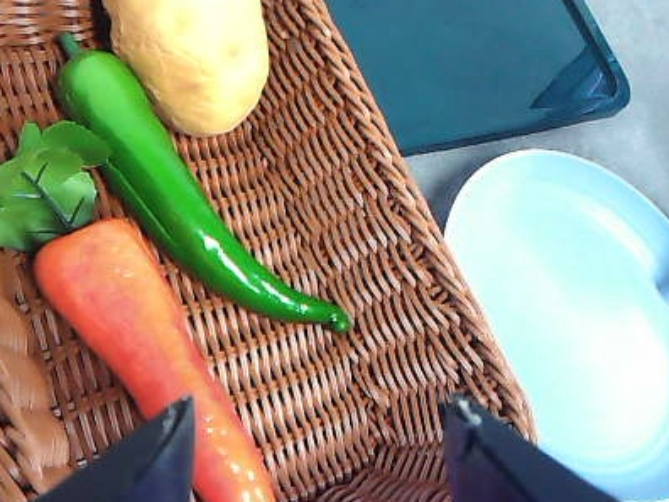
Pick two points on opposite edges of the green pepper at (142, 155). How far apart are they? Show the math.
Physical size ≈ 13.9 cm
Opposite edges: (65, 67), (287, 319)
Size in pixels = sqrt((287 - 65)^2 + (319 - 67)^2) = 336 px
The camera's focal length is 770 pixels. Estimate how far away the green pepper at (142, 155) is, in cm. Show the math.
Distance = focal length * physical size / size in pixels = 770 * 13.9 / 336 = 31.9 cm
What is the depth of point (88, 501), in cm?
8.0
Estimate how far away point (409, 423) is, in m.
0.334
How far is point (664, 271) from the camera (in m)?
0.468
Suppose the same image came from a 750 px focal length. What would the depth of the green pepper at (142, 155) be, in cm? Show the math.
Distance = focal length * physical size / size in pixels = 750 * 13.9 / 336 = 31.0 cm
